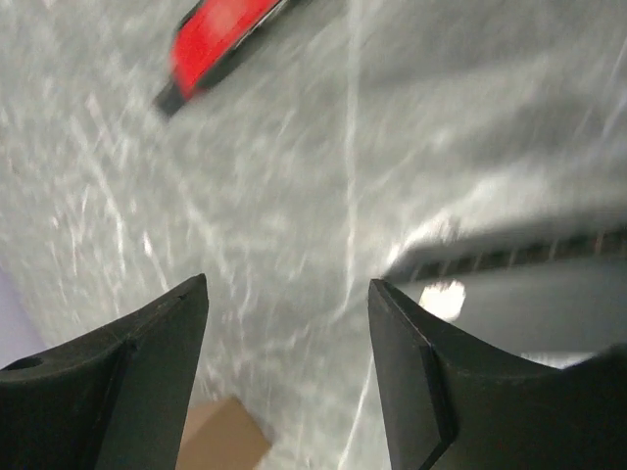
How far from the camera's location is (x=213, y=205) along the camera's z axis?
287 mm

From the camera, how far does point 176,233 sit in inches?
13.00

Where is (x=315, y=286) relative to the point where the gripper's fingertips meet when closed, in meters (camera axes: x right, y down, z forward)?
(0.010, 0.014, 0.114)

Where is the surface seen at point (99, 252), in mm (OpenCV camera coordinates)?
(-221, 18, 432)

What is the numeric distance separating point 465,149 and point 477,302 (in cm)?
6.2

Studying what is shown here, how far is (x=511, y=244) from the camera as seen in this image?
173 mm

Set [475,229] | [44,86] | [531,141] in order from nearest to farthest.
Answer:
[531,141], [475,229], [44,86]

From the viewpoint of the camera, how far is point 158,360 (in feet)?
0.33

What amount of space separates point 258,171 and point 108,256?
0.25 metres

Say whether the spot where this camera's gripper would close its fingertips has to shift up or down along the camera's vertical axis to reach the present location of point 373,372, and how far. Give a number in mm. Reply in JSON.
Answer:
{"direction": "down", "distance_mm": 68}

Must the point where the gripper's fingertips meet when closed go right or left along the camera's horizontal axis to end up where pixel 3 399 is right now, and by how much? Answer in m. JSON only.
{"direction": "left", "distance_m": 0.027}

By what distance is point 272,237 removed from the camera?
0.27 meters

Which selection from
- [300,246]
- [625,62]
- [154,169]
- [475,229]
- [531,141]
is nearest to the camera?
[625,62]

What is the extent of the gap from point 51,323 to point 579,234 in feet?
2.40

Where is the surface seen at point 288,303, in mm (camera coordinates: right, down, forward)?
(-17, 46, 286)

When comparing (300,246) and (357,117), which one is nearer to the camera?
(357,117)

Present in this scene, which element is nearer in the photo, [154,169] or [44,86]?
[154,169]

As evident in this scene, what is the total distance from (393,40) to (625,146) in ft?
0.30

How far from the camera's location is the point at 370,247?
225 mm

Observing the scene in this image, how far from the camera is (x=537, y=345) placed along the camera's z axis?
166 millimetres

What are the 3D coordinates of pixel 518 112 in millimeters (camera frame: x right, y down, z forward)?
(76, -45, 157)

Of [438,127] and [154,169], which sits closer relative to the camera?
[438,127]

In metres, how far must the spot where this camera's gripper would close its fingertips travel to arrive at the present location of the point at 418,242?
0.08

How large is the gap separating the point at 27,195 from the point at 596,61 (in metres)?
0.55

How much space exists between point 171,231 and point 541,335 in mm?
264

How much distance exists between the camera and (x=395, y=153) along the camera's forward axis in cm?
19.3

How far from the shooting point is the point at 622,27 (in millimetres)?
131
